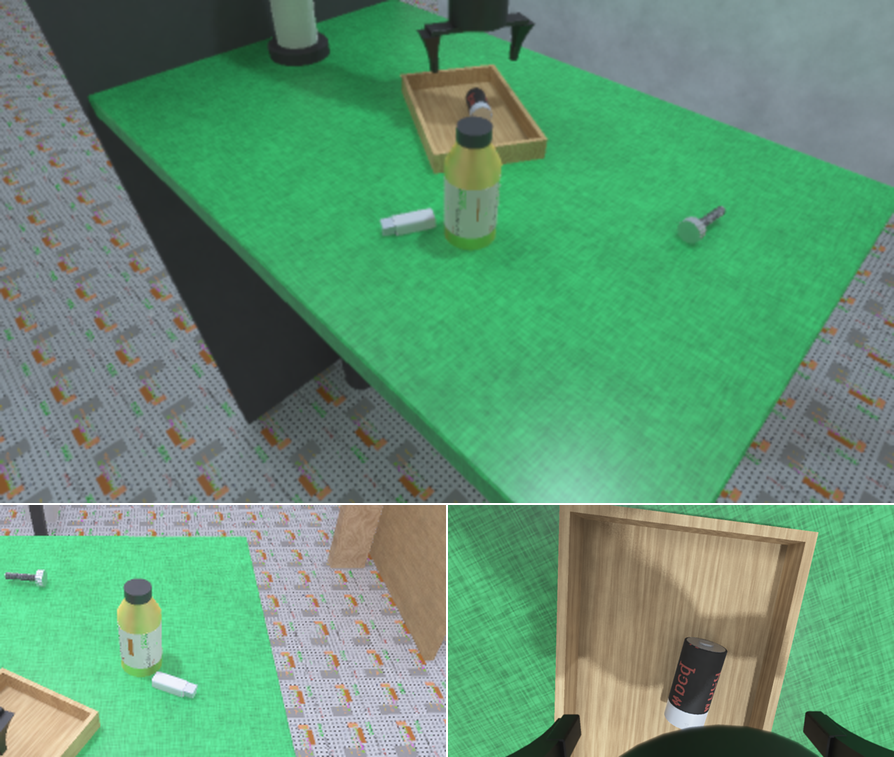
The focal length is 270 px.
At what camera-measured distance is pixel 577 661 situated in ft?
0.569

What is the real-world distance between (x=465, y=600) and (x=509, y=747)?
10.7cm

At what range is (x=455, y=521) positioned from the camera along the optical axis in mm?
158

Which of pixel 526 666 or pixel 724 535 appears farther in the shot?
pixel 526 666

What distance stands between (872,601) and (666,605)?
12.8 cm

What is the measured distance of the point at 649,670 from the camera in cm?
17.6

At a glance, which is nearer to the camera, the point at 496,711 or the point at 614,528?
the point at 614,528

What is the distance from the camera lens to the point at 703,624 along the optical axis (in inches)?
6.65

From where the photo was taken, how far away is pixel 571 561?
5.65 inches

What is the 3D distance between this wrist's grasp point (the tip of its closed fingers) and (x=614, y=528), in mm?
115

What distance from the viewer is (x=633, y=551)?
0.159 metres

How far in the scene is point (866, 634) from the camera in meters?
0.173

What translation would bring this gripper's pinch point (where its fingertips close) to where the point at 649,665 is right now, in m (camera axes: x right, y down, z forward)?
(-0.023, -0.016, 0.063)

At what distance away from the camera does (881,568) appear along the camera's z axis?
0.163 meters

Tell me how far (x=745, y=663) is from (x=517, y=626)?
149 mm

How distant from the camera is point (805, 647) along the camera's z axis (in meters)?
0.175

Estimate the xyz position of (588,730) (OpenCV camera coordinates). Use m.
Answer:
(-0.057, 0.069, 0.187)

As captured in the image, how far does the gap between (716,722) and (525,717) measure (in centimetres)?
13.3

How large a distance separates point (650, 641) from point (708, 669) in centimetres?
4.3

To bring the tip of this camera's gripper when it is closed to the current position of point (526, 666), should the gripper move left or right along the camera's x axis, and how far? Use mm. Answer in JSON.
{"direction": "left", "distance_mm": 105}

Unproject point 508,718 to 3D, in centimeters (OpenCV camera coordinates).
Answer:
(-11.4, 6.1, 18.8)

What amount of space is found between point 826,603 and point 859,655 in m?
0.043

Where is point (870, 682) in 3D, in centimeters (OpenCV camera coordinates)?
(13.4, 3.4, 18.1)
